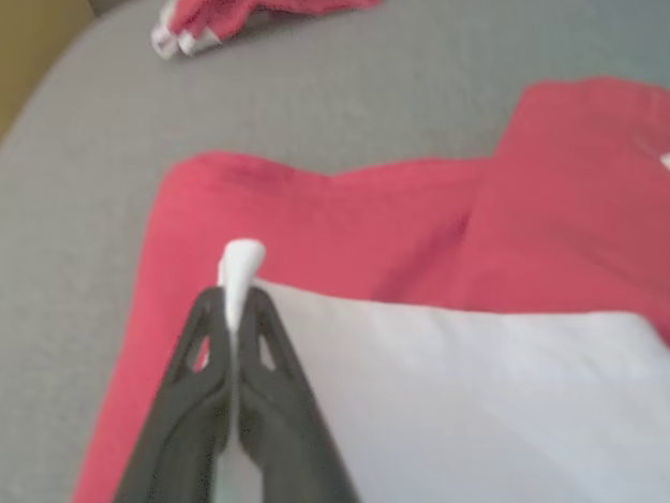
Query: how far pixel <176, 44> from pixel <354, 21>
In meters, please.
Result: 0.120 m.
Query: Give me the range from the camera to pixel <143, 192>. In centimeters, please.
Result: 26.5 cm.
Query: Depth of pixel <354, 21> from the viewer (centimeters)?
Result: 34.7 cm.
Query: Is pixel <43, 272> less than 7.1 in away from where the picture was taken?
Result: No.
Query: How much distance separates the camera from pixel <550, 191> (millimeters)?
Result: 195 mm.
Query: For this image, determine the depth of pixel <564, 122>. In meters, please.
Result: 0.222 m.
